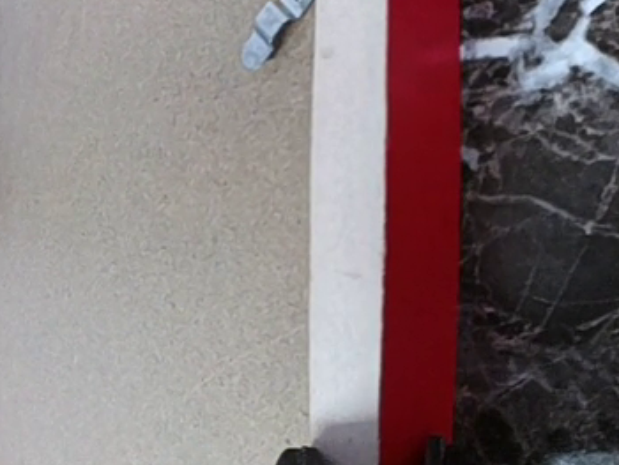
### What's the camera's distance to the red rail located at [418, 94]?
(A) 9.3cm (B) 5.5cm
(A) 9.3cm

### depth from camera for point [183, 234]
(A) 32.6cm (B) 14.8cm (C) 21.9cm (D) 10.0cm
(B) 14.8cm

### Which of point [566, 142] and point [190, 359] is the camera farther from?
(A) point [566, 142] (B) point [190, 359]
(B) point [190, 359]

### i need the depth for the backing board located at [138, 236]
(A) 23.1cm (B) 8.3cm (C) 16.4cm (D) 11.7cm
(C) 16.4cm

### Is point [506, 53] less than 5cm from the camera?
(A) No (B) Yes
(A) No

### Work out how far point [324, 253] is from the camera's viewpoint.
(A) 44.6cm (B) 20.7cm (C) 9.7cm
(C) 9.7cm

